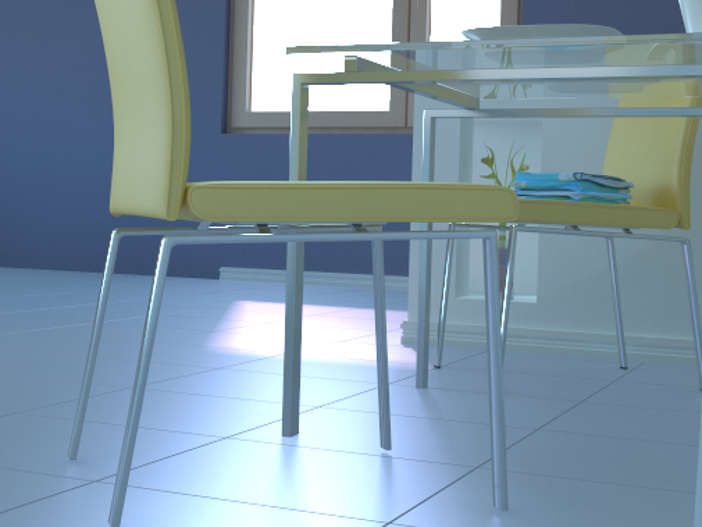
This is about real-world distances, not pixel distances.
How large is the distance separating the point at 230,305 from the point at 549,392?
6.95 feet

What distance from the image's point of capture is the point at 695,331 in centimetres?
257

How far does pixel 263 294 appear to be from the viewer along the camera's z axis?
508 cm

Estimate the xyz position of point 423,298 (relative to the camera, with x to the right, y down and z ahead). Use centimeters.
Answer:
(14, 7, 246)

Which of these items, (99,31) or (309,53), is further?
(99,31)

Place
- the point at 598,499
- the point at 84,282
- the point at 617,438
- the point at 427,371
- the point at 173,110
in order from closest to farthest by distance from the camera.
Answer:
the point at 173,110 → the point at 598,499 → the point at 617,438 → the point at 427,371 → the point at 84,282

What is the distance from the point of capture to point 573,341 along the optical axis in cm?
314

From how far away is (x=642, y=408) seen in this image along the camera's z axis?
7.62 feet

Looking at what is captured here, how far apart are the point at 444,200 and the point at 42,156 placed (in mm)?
5283

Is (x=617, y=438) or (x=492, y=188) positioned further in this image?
(x=617, y=438)

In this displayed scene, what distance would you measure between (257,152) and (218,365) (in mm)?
3278

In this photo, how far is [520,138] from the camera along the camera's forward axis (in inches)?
140

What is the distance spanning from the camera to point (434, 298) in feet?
10.8

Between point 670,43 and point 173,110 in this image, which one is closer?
point 173,110

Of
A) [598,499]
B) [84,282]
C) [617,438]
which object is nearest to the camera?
[598,499]

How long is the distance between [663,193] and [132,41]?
1.54 meters

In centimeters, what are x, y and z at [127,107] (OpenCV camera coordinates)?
(-26, -18, 143)

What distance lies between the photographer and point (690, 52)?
67.5 inches

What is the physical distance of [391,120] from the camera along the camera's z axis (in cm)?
569

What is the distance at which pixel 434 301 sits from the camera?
3.29m

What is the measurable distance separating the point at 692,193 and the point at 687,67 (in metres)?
1.44

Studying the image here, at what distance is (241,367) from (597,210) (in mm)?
825

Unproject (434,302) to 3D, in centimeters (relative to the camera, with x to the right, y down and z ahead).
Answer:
(22, 10, 329)
